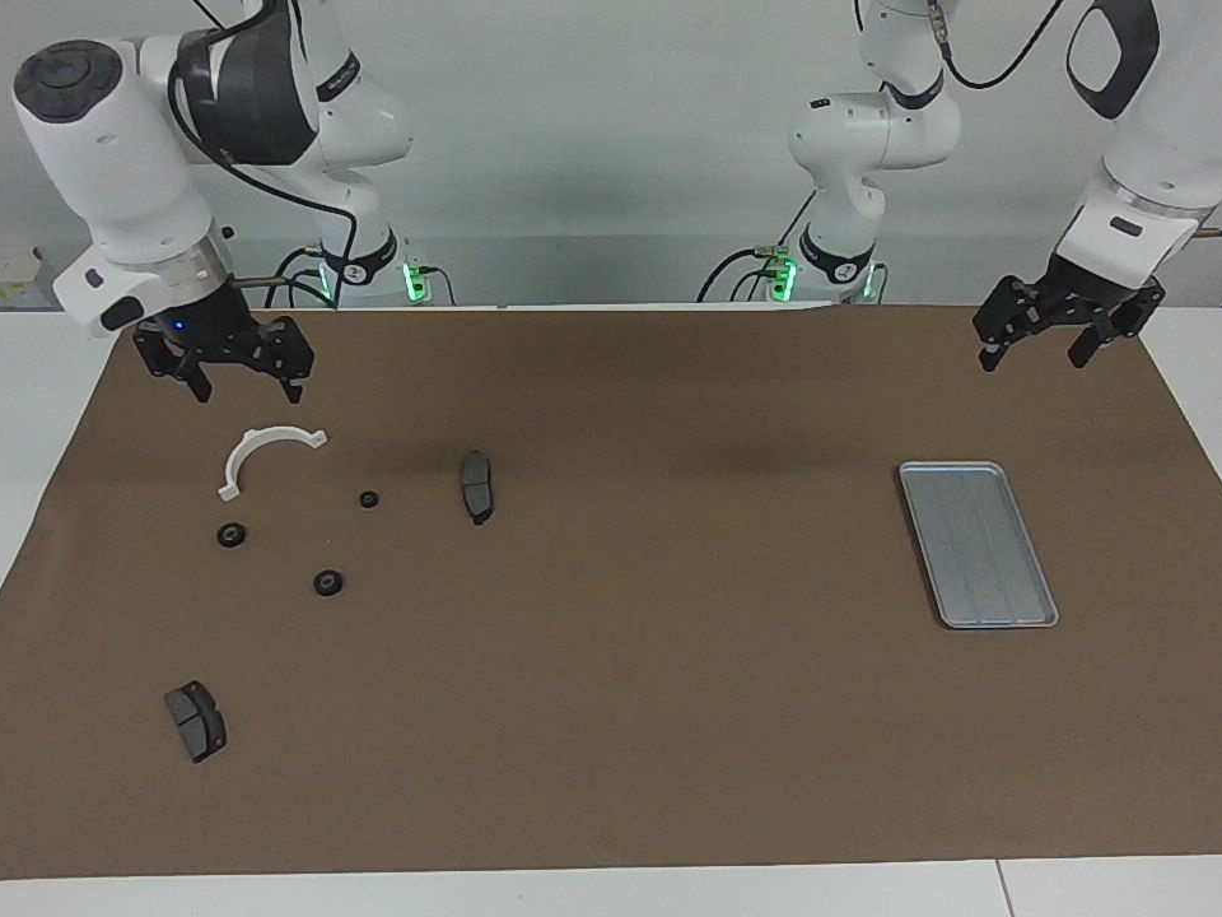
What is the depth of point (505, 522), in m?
1.013
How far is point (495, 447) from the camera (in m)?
1.082
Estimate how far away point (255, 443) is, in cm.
106.5
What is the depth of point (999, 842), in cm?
79.8
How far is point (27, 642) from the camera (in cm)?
90.0
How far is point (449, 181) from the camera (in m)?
1.769
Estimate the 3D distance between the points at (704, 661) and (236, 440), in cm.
69.4
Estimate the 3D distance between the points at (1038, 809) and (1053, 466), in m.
0.468
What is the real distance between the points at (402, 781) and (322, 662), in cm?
17.0
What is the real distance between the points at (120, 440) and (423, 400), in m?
0.412
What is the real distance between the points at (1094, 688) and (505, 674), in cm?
67.7
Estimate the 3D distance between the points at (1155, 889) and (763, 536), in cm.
53.0
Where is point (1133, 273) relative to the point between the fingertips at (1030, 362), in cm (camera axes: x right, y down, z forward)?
-3.3, -4.0, -19.8
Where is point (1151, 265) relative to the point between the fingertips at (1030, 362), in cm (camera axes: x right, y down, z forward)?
-2.3, -4.4, -20.1
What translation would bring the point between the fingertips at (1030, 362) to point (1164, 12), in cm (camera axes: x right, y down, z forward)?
-2.7, -21.4, -22.0
